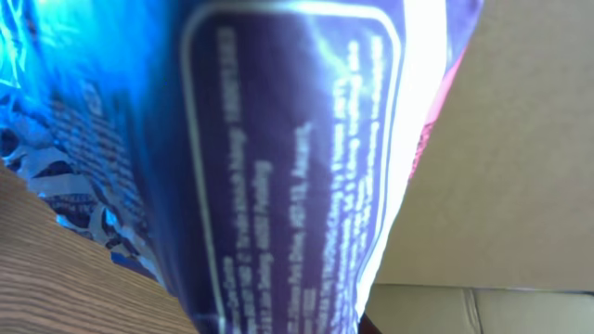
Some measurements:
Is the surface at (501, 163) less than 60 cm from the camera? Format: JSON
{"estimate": true}
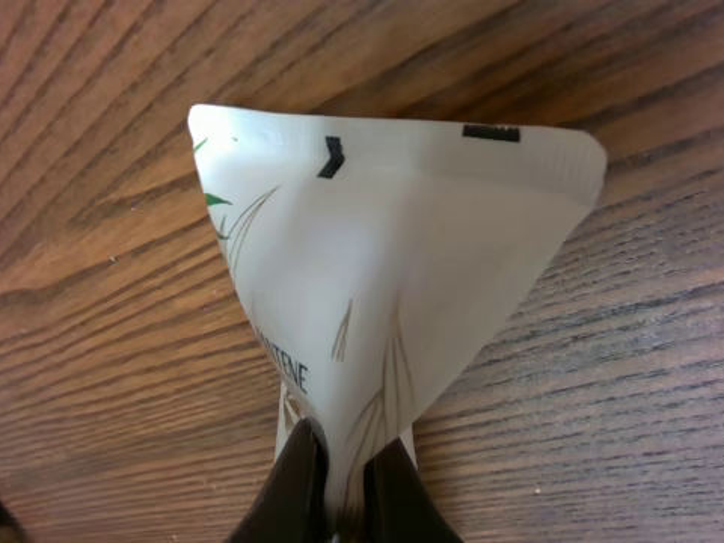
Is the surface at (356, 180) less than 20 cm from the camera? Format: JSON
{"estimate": true}
